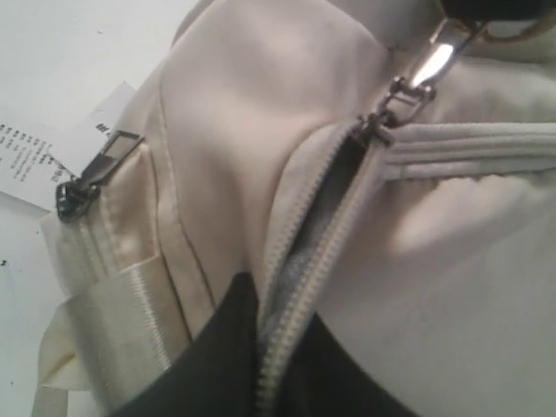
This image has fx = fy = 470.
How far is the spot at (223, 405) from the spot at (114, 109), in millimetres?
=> 268 mm
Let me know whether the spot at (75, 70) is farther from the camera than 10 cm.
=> yep
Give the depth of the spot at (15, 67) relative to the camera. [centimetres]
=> 29.4 cm
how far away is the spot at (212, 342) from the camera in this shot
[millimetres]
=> 85 mm
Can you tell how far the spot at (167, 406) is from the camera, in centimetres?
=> 6.5 cm
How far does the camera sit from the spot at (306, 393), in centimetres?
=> 7.2 cm
